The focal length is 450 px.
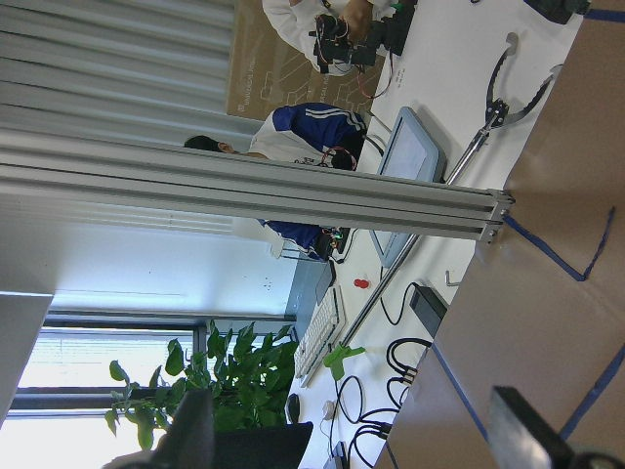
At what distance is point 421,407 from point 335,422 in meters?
0.59

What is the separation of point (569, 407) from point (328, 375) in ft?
3.07

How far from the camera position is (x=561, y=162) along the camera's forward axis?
50.2cm

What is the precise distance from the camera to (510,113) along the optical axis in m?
0.70

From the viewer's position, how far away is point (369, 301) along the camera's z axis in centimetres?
95.2

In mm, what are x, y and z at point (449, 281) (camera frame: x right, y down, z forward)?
(241, 84, 809)

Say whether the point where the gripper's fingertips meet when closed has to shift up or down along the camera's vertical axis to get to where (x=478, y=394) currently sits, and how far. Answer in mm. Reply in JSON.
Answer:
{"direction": "down", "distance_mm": 154}

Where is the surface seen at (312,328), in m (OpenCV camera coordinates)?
(-0.008, 0.301, 1.449)

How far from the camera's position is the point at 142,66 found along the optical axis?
3063 mm

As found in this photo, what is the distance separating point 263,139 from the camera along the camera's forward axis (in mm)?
1619

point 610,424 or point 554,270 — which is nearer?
point 610,424

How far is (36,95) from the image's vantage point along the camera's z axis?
302.6 cm

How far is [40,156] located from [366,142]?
91.5cm

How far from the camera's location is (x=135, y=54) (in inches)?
118.79

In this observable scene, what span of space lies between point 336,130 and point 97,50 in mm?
2257

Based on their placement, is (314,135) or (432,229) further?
(314,135)

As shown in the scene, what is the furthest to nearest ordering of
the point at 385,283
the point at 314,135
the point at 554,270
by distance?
1. the point at 314,135
2. the point at 385,283
3. the point at 554,270

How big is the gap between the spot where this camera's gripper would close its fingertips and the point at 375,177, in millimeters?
387

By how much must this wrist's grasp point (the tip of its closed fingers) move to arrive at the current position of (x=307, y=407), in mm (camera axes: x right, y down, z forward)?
(-36, 515, 1341)

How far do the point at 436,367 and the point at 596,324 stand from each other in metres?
0.29

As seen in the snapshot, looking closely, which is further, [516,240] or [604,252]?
[516,240]

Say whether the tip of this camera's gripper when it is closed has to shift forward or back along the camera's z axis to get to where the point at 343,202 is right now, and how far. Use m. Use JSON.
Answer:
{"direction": "forward", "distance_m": 0.350}

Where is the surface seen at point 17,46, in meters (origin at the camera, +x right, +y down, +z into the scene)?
(-1.899, -1.201, 2.877)

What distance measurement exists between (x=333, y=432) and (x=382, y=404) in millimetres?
329

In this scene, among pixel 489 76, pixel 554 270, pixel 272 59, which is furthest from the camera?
pixel 272 59

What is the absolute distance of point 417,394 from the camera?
742mm

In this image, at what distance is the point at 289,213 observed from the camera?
50.3cm
